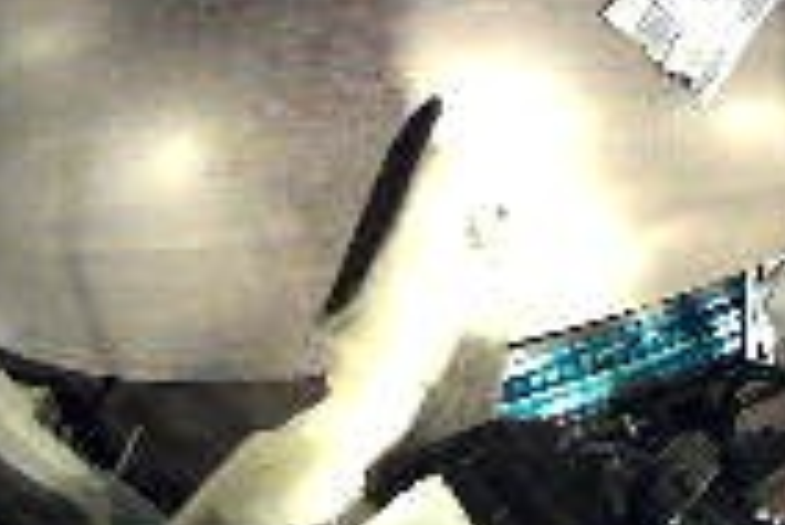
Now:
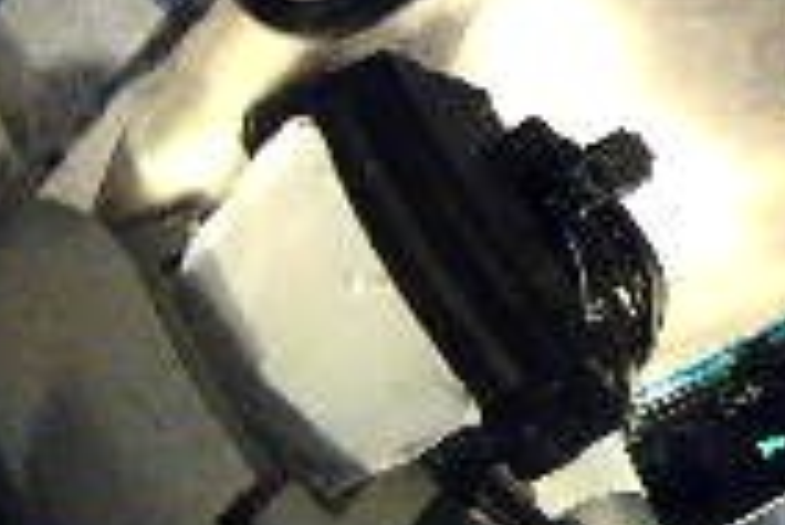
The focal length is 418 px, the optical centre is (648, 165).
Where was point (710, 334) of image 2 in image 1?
[543, 308]
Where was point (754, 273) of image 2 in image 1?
[588, 244]
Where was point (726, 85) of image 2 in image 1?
[546, 42]
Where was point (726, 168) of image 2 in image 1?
[547, 119]
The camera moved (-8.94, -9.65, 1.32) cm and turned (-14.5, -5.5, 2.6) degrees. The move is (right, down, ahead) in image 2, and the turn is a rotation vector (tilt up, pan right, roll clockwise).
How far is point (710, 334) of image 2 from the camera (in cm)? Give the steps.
In image 1: (543, 308)
Lens distortion: too large to triangulate
Depth ≈ 29.8 cm
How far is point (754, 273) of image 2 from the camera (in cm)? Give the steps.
In image 1: (588, 244)
Lens distortion: small
With the camera's turn undone = (588, 244) rotated by (14.5, 5.5, -2.6) degrees = (631, 139)
Disparity in y = 139 - 273 = -134 px
Pixels from centre = 139 - 165 = -26 px
Depth = (focal length × move down - pixels from centre × move ahead) / disparity = (418 × (-9.65) - (-26) × 1.32) / (-134) = (-4033.7 - (-34.32)) / (-134) = -3999.38 / (-134) = 29.8 cm
